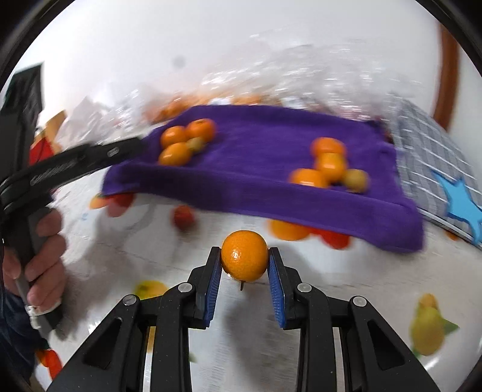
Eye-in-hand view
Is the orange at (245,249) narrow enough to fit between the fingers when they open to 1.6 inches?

Yes.

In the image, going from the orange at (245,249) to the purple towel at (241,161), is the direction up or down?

Up.

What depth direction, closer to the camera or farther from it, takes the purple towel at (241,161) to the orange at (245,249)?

Closer.

